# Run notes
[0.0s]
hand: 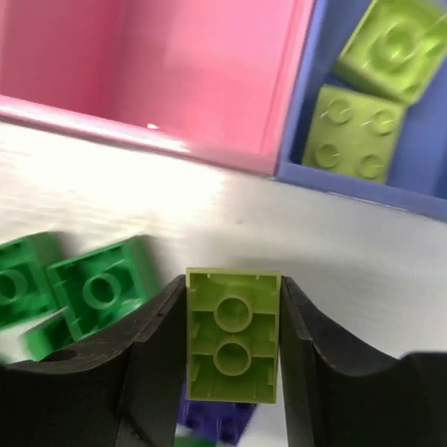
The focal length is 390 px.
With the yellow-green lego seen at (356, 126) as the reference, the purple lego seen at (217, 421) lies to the left in the picture.
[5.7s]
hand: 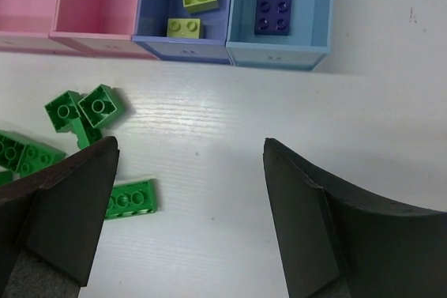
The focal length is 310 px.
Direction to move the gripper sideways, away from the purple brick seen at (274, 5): left.
